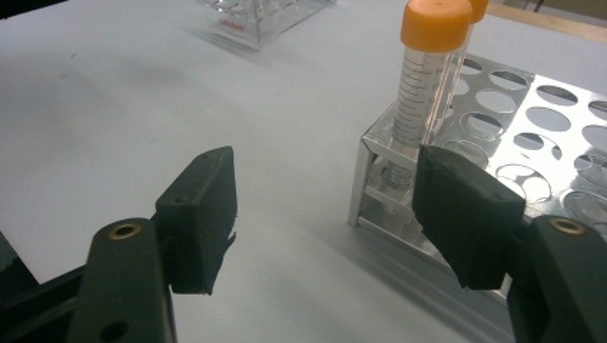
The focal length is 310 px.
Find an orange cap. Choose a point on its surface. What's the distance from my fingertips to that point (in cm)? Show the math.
Where the fingertips would meet: at (327, 189), depth ≈ 11.2 cm
Orange cap: at (437, 19), depth ≈ 9.4 cm
Forward = object depth − fingertip depth = 9.4 − 11.2 = -1.8 cm
Right of the fingertips ≈ 3.2 cm
Down from the fingertips ≈ -5.3 cm
Distance = √(forward² + right² + down²) = √((-1.8)² + 3.2² + (-5.3)²) = 6.4 cm
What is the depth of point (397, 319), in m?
0.159
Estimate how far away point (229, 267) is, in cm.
17.7
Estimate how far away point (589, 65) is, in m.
0.307
